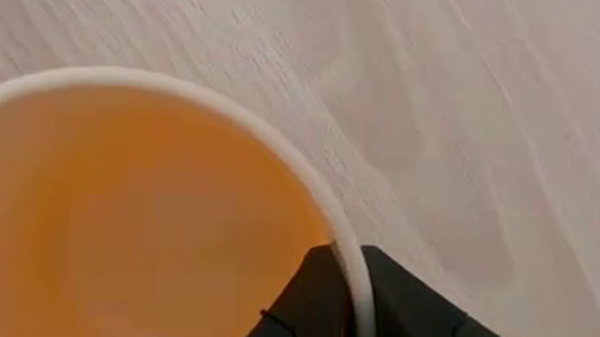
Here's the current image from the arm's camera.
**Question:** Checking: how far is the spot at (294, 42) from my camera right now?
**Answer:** The camera is 16.9 cm from the spot at (294, 42).

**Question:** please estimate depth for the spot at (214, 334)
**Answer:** Close to 14.3 cm.

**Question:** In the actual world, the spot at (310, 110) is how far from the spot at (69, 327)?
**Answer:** The distance is about 9.1 cm.

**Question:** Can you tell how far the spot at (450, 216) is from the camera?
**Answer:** Approximately 16.9 cm.

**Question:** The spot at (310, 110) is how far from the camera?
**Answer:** Estimated at 16.8 cm.

